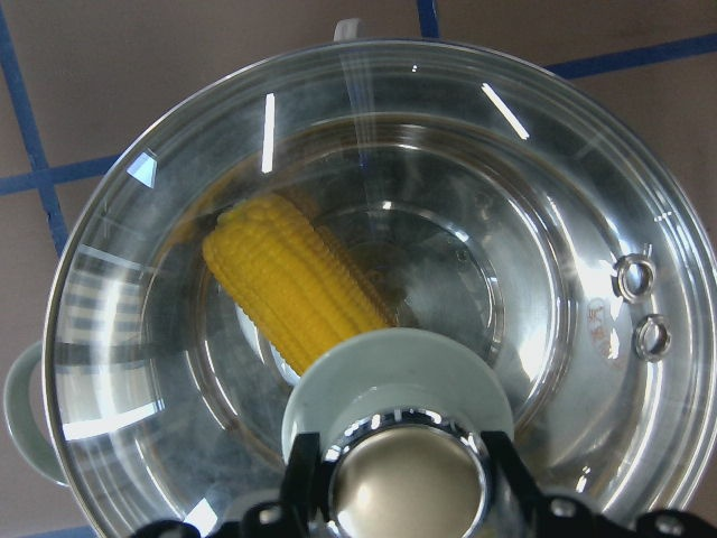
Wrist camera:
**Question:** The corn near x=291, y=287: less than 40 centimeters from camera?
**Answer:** Yes

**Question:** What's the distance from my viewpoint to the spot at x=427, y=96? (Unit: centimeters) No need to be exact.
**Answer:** 19 centimeters.

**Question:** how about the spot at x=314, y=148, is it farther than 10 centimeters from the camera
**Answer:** Yes

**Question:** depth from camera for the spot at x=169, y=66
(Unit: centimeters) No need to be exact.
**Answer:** Looks like 29 centimeters.

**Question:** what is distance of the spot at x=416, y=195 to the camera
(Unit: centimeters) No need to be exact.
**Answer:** The depth is 26 centimeters.

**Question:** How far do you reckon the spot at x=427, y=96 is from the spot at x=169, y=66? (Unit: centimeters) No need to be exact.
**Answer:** The distance is about 18 centimeters.

